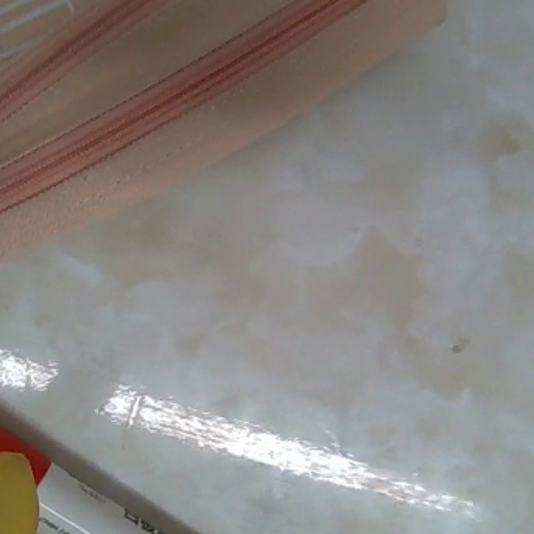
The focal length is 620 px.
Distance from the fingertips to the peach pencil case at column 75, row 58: eleven centimetres.
